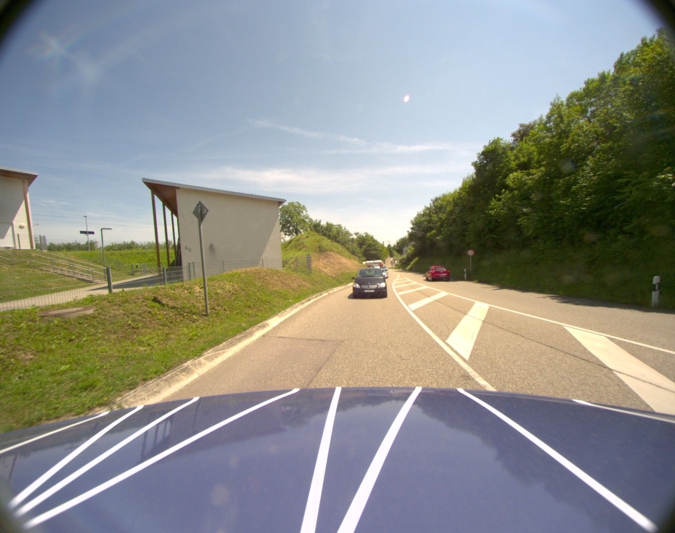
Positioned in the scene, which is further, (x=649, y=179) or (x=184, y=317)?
(x=649, y=179)

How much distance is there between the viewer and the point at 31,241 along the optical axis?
2109cm

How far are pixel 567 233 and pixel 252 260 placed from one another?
20727 millimetres

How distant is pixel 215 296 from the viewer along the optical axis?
772 cm

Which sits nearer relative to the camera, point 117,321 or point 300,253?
point 117,321

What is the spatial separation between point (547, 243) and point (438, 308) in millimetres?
13442

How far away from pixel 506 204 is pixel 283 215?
42.0 meters

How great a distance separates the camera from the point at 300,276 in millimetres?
16695

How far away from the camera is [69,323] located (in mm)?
4437

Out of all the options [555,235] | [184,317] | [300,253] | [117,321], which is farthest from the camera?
[300,253]

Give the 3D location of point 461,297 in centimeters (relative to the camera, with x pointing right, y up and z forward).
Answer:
(656, -153, 1273)

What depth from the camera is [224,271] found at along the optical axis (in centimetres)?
1682

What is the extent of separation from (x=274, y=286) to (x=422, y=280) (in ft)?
66.4

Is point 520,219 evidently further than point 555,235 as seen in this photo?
Yes

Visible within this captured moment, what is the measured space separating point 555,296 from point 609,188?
5382mm

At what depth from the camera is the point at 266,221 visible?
18067 mm

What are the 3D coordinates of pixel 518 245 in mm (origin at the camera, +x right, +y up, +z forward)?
(14918, 1993, 19673)

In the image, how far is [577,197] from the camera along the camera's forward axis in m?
13.0

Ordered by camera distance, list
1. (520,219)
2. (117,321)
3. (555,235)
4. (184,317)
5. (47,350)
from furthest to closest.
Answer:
(520,219) > (555,235) > (184,317) > (117,321) > (47,350)

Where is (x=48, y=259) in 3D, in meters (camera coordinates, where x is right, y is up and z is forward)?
(-23.78, 0.80, 19.44)

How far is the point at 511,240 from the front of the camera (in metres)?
20.6

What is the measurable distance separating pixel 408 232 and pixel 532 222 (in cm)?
4455

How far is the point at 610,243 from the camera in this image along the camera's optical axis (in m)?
11.6
